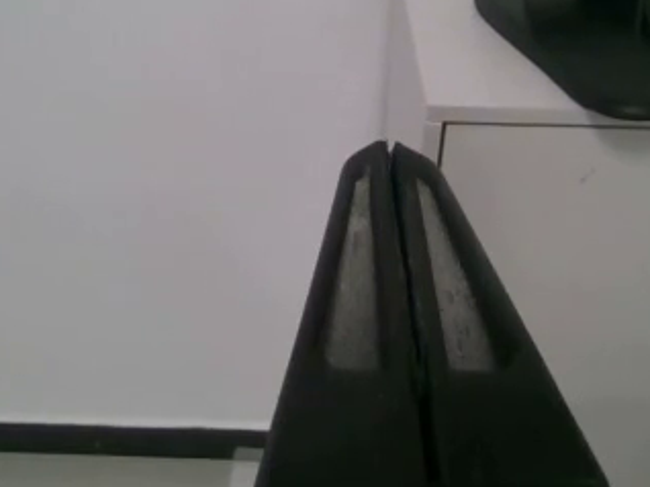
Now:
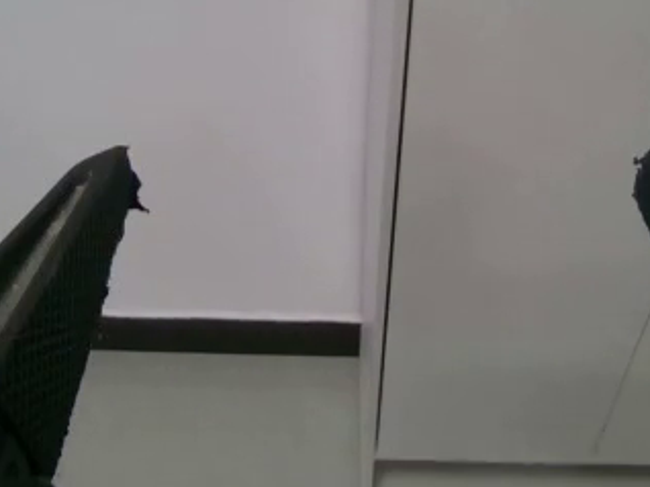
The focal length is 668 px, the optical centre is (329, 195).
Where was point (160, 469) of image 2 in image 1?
out of view
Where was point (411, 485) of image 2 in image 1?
out of view
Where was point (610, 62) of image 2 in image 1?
[640, 299]
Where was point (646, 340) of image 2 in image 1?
out of view
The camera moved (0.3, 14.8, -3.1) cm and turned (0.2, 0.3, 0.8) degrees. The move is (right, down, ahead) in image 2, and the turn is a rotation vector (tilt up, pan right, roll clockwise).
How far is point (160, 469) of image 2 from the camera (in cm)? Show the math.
Same point in image 1: out of view, so can't triangulate
Depth ≈ 81.5 cm
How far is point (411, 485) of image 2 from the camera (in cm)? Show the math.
Same point in image 1: out of view, so can't triangulate
Depth ≈ 79.3 cm
